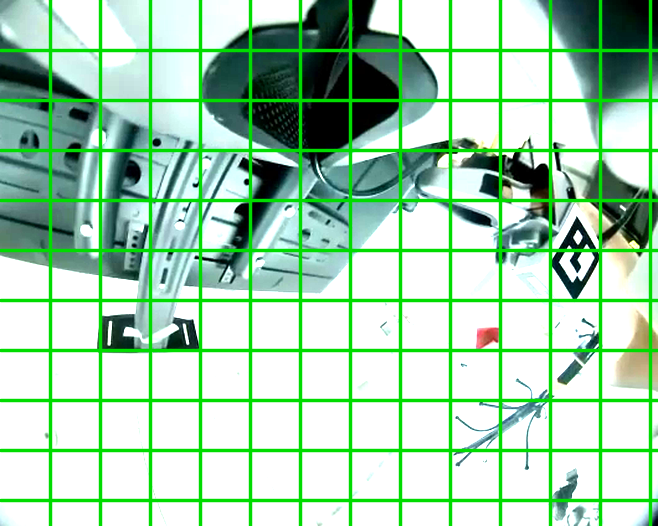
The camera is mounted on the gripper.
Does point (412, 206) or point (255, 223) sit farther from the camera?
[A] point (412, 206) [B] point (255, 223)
[A] point (412, 206)
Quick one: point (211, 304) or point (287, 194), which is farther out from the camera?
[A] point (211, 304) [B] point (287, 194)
[A] point (211, 304)
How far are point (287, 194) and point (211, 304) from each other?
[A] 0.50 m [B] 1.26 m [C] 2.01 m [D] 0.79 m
[C] 2.01 m
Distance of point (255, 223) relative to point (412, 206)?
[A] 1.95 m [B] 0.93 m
[A] 1.95 m
